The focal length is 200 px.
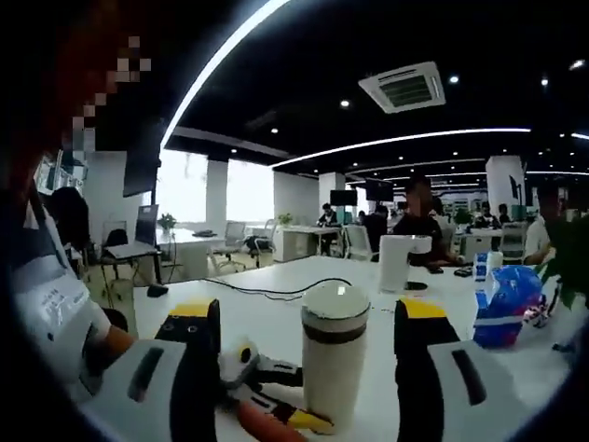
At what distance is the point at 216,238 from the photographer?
2606mm

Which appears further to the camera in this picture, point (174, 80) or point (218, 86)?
point (218, 86)

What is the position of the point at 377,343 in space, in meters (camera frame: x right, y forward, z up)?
(0.186, 0.356, -0.283)

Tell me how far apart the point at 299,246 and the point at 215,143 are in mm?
3474

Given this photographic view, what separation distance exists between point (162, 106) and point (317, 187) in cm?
547.6

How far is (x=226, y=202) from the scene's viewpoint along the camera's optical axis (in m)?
5.17

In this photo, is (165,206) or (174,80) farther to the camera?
(165,206)

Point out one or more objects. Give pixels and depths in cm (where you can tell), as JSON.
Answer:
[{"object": "cup", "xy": [335, 368], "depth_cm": 13.4}, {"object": "blue bag", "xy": [504, 309]}]

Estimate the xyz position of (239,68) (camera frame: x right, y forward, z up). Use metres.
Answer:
(-0.800, 2.030, 2.086)

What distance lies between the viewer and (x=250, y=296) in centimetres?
67.1

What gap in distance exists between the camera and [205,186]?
186.68 inches

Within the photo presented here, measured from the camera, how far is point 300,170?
627.7 cm

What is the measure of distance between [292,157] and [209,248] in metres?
3.94

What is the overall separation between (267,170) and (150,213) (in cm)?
548.2

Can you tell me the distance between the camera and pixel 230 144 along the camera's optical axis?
4.42 m

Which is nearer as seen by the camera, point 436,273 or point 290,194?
point 436,273

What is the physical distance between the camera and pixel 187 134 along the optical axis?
143.82 inches

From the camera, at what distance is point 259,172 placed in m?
5.95
